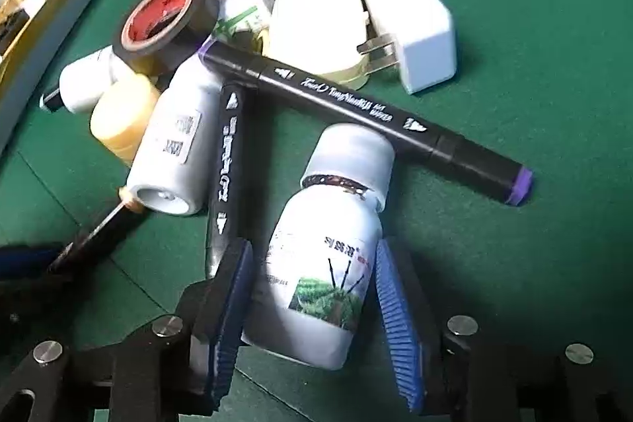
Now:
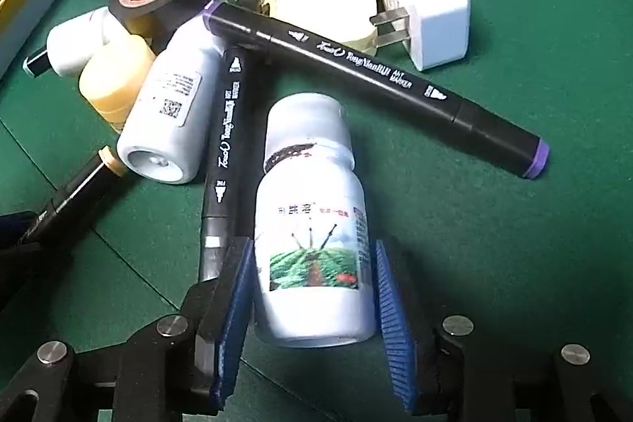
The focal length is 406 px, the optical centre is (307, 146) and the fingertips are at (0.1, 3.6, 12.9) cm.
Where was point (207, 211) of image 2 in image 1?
[210, 241]
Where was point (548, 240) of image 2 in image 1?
[539, 258]
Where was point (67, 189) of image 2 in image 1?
[90, 225]
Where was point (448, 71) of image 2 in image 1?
[440, 91]
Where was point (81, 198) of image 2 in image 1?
[103, 233]
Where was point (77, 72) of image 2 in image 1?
[89, 110]
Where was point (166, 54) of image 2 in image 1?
[168, 93]
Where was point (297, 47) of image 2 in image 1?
[283, 85]
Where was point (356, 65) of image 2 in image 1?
[338, 100]
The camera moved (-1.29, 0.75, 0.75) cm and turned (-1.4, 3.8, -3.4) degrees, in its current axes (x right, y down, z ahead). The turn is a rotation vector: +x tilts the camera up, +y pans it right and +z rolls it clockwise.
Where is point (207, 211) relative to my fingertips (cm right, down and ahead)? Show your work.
Same point in image 1: (210, 241)
Lens distortion: small
Corrected for the turn = (210, 241) rotated by (1.4, -3.8, 3.4) degrees = (176, 225)
Parallax in x = 176 - 207 = -31 px
Pixels from centre = 176 - 307 = -131 px
Depth = (focal length · move right - pixels from centre · move ahead) / parallax = (406 · (-1.29) - (-131) · 0.75) / (-31) = (-523.74 - (-98.25)) / (-31) = -425.49 / (-31) = 13.7 cm
Right of the camera ≈ -3.5 cm
Down from the camera ≈ 2.3 cm
Offset = (right, down, depth) - fingertips = (-3.5, 2.3, 13.7) - (0.1, 3.6, 12.9) = (-3.6, -1.3, 0.8) cm
Between the fingers? maybe
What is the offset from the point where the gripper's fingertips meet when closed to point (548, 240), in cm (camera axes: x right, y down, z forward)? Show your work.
Same point in image 1: (539, 258)
Lens distortion: too large to triangulate
Depth by eye ≈ 12.1 cm
Right of the camera ≈ 8.4 cm
Down from the camera ≈ 3.3 cm
Offset = (right, down, depth) - fingertips = (8.4, 3.3, 12.1) - (0.1, 3.6, 12.9) = (8.3, -0.3, -0.8) cm
Between the fingers? no
